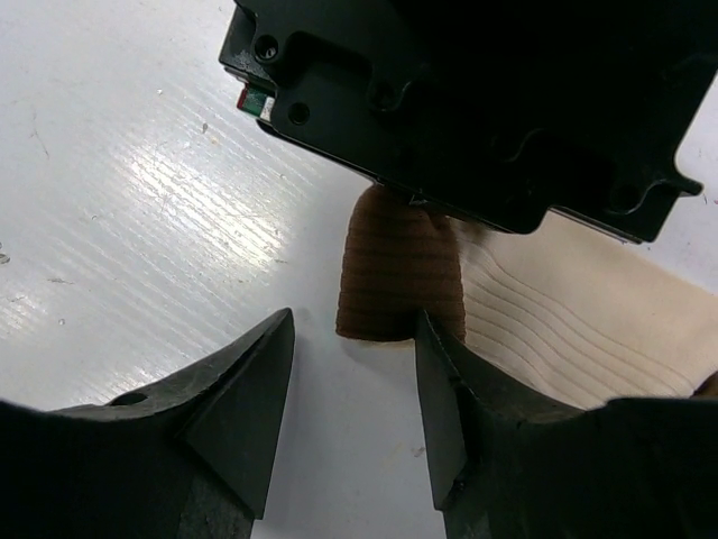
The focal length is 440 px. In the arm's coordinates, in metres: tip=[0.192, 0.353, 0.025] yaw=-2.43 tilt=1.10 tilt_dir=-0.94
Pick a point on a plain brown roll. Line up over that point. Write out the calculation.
Plain brown roll: pixel (402, 270)
Going straight down, the gripper lands at: (352, 322)
Error right in the image: about 0.015 m
Error up in the image: about 0.016 m
Image right, in the arm's axes = (cos(yaw), sin(yaw)) = (cos(-2.43), sin(-2.43)) = (-0.757, -0.653)
Image up, in the arm's axes = (-sin(yaw), cos(yaw)) = (0.653, -0.757)
Move = error right * image right + error up * image up = 0.015 * (-0.757, -0.653) + 0.016 * (0.653, -0.757) = (-0.001, -0.022) m
Goal = tip + move = (0.192, 0.353) + (-0.001, -0.022) = (0.191, 0.331) m
Distance to move = sqrt((-0.001)^2 + (-0.022)^2) = 0.022 m
Already lined up (within 0.02 m)? 0.022 >= 0.02, so no
